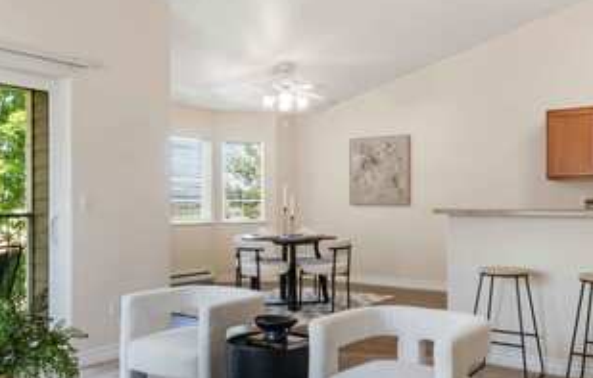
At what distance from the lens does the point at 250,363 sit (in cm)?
248

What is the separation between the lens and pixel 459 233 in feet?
14.2

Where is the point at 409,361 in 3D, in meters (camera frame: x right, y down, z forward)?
(0.52, 0.79, 2.67)

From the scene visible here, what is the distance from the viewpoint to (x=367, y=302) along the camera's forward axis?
6.35m

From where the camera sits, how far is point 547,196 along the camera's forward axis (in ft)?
20.4

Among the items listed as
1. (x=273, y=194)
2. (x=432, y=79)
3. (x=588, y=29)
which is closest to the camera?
(x=588, y=29)

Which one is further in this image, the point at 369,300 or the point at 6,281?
the point at 369,300

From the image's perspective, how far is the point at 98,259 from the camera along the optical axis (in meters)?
4.30

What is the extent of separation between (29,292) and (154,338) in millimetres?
1562

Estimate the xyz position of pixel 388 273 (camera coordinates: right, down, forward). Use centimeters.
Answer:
(122, 111, 770)

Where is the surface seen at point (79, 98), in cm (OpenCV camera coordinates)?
(-145, -61, 421)

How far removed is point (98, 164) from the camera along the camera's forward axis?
4.32 m

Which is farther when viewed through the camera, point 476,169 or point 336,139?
point 336,139

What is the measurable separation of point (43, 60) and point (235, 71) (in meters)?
2.78

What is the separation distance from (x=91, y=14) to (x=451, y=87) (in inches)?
170

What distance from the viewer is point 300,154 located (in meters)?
8.74

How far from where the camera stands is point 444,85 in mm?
7144

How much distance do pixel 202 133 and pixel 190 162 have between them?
426 millimetres

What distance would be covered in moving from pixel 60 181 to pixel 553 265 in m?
3.39

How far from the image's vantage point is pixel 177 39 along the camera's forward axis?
560 cm

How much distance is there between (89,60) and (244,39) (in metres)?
1.86

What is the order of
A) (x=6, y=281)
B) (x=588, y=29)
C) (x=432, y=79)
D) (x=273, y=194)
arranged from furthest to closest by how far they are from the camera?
(x=273, y=194)
(x=432, y=79)
(x=588, y=29)
(x=6, y=281)

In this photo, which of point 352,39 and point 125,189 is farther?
point 352,39
